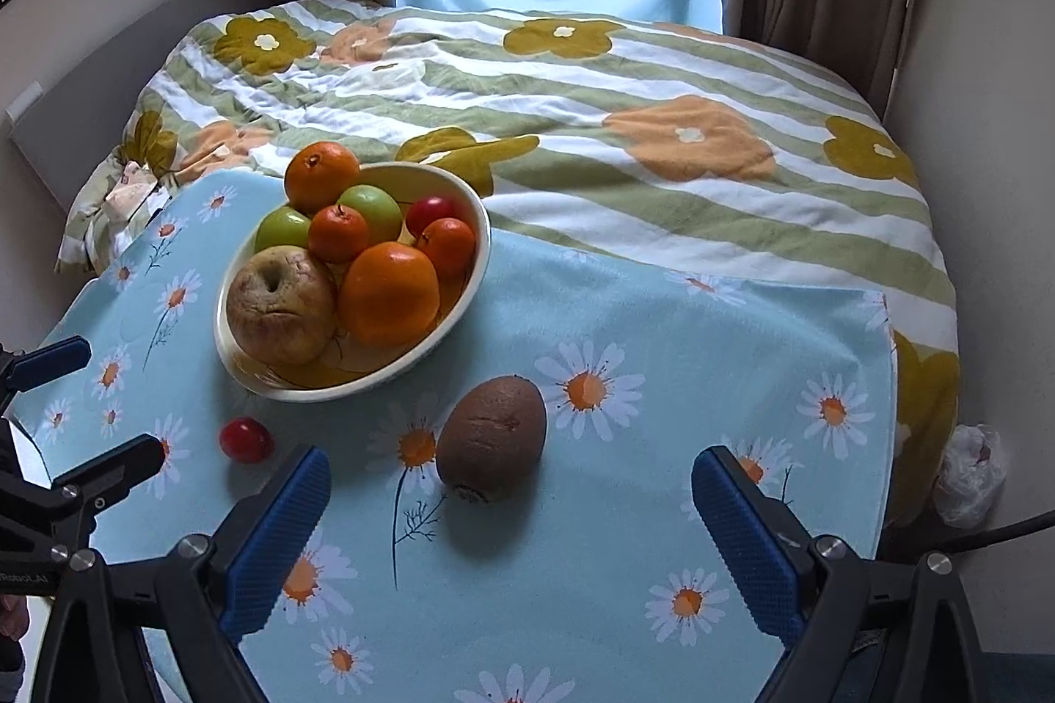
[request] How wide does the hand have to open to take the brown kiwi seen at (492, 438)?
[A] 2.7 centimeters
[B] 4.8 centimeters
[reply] [B]
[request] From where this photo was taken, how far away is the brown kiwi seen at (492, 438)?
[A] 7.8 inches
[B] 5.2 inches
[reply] [A]
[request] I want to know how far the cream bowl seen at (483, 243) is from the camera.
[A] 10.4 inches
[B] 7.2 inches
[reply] [A]
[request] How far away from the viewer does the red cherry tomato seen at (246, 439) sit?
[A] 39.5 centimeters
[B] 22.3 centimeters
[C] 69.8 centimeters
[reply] [B]
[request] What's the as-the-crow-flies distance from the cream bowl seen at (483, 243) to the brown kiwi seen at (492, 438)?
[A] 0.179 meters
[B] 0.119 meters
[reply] [B]
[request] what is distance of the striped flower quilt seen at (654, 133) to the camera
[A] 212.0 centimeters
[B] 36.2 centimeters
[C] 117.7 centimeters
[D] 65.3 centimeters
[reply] [D]
